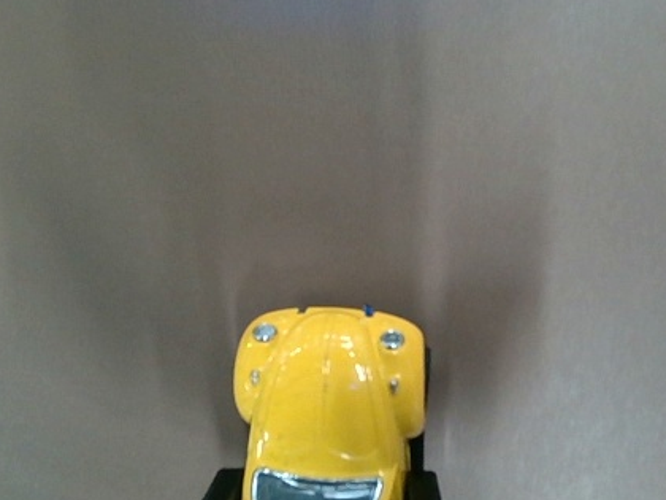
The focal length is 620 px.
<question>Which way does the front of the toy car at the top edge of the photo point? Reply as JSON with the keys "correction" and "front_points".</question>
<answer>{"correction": "The toy car is at the bottom edge of the photo, not the top.", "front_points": "towards the top of the photo"}</answer>
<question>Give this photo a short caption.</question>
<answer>Yellow toy car on a plain greyish surface</answer>
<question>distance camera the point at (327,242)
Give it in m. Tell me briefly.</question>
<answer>I'd say 0.151 meters.</answer>
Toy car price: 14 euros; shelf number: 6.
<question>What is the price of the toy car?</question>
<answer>The toy car costs 14 euros.</answer>
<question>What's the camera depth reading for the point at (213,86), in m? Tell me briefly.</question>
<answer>Somewhere near 0.150 meters.</answer>
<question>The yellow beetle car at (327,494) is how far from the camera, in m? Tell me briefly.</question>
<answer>I'd say 0.129 meters.</answer>
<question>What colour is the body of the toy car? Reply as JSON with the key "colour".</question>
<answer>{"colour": "yellow"}</answer>
